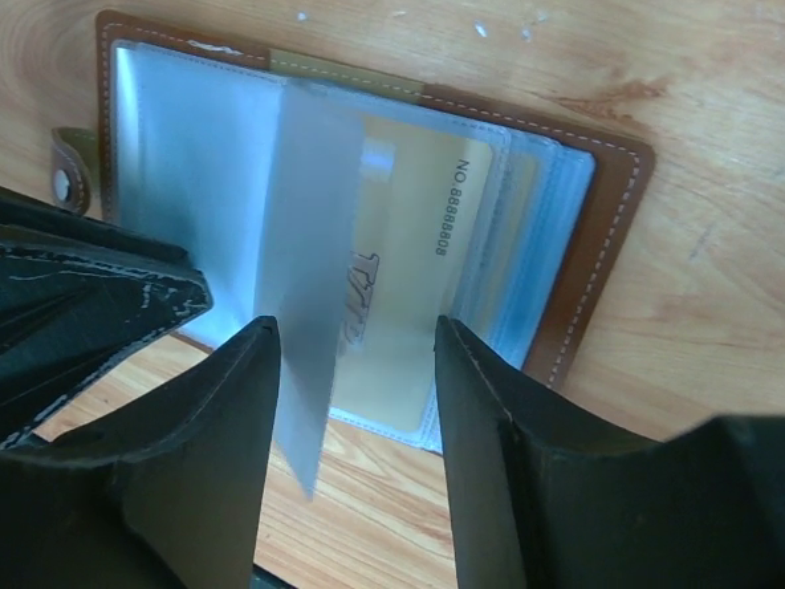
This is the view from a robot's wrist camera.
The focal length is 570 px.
The card holder near 535,236 right or left of gripper?
A) left
B) right
B) right
If the gripper's fingertips can go 0.022 meters, is the gold card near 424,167 close enough to reach in a straight line?
A) No
B) Yes
A) No
